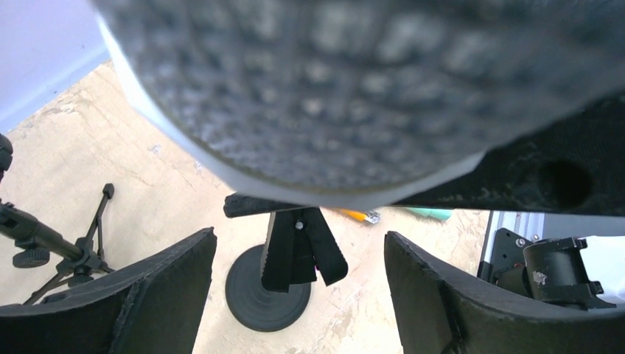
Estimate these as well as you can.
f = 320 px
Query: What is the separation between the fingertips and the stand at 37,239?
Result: 0.243 m from the fingertips.
